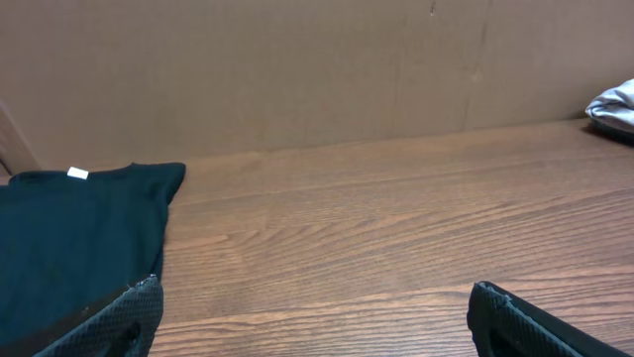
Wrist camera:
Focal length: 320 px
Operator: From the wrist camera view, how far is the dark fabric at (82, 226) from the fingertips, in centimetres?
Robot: Roughly 38.9 cm.
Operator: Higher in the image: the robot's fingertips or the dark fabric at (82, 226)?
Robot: The dark fabric at (82, 226).
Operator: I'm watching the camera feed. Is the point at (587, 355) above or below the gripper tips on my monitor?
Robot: Below.
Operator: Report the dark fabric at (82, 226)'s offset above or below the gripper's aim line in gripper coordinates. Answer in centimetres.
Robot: 14.0 cm down.
